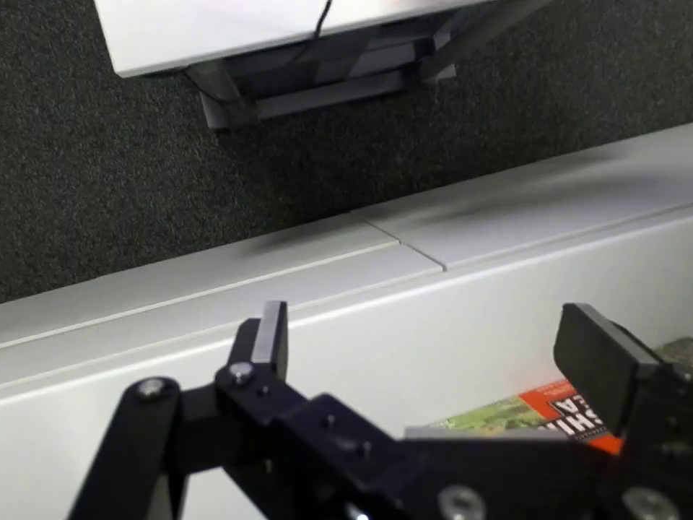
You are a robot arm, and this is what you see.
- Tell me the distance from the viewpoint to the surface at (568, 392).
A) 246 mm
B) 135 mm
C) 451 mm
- C)
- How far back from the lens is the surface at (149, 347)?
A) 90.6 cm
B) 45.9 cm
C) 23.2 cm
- B)
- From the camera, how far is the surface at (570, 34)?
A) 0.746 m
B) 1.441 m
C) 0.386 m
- B)
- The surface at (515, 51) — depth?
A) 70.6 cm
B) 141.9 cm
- B)
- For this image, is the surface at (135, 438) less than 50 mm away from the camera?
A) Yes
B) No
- B)
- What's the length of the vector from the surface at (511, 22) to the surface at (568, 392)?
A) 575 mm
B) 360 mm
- A)
